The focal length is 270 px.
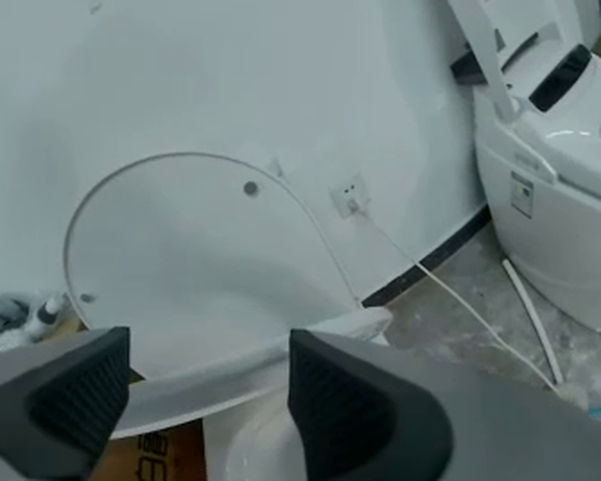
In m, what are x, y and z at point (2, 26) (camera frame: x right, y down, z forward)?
(-0.485, -0.370, 0.184)

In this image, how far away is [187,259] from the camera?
1.020 ft

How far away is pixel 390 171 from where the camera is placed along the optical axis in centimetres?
65.6

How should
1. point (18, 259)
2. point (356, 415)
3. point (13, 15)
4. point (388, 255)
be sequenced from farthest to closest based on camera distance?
point (388, 255) > point (18, 259) > point (13, 15) > point (356, 415)

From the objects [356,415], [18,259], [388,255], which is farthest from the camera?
[388,255]

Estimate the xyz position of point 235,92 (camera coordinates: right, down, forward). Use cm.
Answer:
(-10.3, -26.4, 43.1)

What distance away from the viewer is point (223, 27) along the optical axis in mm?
364

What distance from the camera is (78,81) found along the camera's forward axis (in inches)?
11.99

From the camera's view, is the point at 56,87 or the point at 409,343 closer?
the point at 56,87

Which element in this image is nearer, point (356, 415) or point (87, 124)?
point (356, 415)

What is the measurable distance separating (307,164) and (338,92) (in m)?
0.158

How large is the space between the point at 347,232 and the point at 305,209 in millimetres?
388

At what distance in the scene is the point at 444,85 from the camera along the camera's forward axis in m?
0.599

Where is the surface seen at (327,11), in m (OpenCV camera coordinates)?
(0.081, -0.415, 0.418)

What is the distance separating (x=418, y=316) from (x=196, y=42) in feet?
3.011

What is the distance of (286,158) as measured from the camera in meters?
0.537

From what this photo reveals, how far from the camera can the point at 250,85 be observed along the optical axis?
435 millimetres

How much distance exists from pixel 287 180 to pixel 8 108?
1.933 ft

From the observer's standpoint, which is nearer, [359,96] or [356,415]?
[356,415]

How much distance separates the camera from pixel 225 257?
1.063 feet

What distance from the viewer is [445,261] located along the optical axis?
93.0 cm

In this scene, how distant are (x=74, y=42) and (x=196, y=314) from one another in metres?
0.499

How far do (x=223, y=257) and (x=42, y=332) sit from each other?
1.668ft
